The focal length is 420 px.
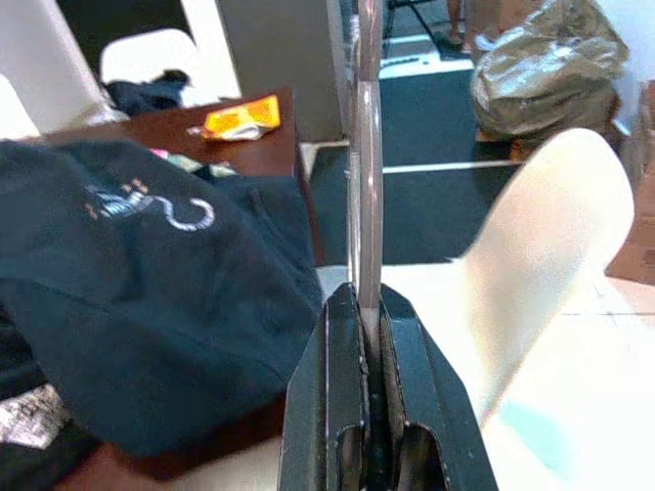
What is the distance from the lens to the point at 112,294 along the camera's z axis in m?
0.25

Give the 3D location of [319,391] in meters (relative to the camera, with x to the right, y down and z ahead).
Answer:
(-0.001, 0.026, 0.071)

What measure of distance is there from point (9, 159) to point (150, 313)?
0.626 feet

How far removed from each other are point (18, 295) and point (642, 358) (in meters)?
1.20

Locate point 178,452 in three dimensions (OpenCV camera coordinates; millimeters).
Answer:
(-91, 130, 252)

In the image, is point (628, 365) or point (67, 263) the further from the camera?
point (628, 365)

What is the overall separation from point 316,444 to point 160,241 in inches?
9.91

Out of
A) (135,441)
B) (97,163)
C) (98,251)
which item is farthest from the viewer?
(97,163)

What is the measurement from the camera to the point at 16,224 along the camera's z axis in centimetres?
28.5

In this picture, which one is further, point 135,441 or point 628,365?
point 628,365

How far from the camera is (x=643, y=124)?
1132 mm

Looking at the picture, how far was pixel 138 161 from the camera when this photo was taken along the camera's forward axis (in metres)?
0.35

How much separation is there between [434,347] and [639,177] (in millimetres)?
1221

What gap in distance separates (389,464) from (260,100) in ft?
2.35

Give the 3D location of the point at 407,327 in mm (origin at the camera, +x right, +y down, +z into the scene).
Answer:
(16, 17, 81)

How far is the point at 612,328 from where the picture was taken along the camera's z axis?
103.7 centimetres

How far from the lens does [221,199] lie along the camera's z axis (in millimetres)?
327

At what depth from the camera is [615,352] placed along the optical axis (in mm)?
990

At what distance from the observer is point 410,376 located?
0.233 ft

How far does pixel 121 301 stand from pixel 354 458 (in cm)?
23.2

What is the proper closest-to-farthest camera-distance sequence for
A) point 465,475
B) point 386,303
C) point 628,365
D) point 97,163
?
point 465,475
point 386,303
point 97,163
point 628,365

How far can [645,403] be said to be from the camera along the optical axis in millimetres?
899

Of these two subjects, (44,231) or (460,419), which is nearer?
(460,419)
